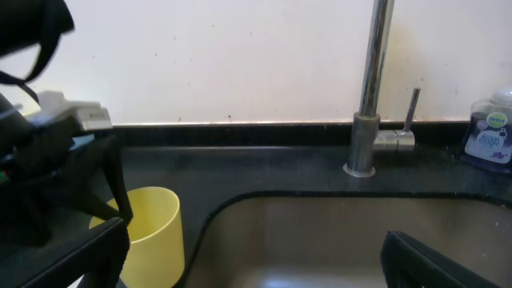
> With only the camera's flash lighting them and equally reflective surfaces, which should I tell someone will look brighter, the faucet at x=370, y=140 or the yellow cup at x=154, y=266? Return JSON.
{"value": "the yellow cup"}
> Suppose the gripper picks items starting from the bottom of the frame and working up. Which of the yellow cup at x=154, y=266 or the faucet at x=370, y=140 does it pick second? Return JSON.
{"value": "the faucet"}
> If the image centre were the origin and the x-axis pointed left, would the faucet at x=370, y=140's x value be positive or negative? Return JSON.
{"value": "negative"}
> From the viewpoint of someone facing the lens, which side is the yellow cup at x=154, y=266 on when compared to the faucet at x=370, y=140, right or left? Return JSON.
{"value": "right"}
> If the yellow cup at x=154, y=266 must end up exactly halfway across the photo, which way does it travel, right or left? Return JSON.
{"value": "right"}
